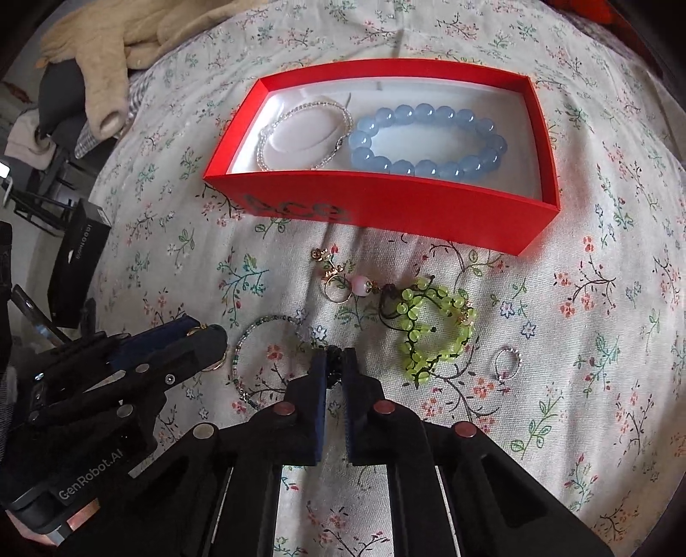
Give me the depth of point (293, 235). 17.1 cm
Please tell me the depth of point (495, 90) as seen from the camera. 9.6 cm
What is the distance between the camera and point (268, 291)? 16.8 cm
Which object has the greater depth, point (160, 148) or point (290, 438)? point (160, 148)
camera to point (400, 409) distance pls 7.7 cm
